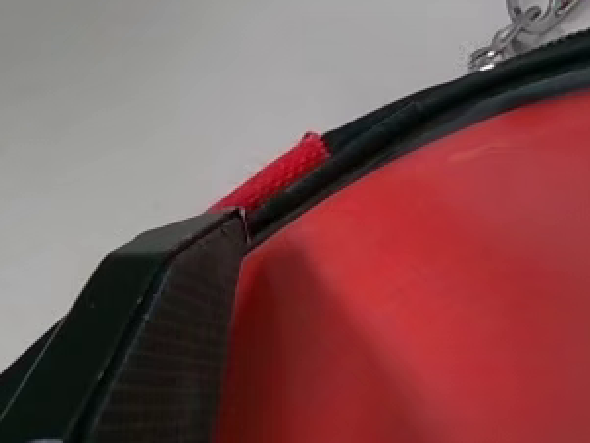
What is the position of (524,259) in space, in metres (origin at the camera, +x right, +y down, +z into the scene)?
(0.030, 0.005, 0.100)

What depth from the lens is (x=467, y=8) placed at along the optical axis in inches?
5.47

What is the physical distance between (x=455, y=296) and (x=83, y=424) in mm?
52

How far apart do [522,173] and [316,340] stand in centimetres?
3.6

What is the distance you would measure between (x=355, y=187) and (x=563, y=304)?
3.3cm

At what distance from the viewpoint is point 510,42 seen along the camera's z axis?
13.3 cm

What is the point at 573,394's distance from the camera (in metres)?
0.09

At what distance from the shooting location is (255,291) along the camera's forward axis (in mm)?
107

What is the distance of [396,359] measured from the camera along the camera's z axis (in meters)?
0.10

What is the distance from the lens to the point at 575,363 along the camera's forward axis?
3.62 inches

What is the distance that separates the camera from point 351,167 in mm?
115

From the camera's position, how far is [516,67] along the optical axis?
0.11m

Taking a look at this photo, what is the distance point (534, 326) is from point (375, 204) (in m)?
0.03

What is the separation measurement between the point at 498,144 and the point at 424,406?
3.8 centimetres

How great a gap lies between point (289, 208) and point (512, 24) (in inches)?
2.19

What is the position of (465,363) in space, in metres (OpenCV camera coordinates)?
(0.021, 0.018, 0.095)

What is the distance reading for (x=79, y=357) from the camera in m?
0.07

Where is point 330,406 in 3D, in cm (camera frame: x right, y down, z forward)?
(0.5, 2.3, 9.8)
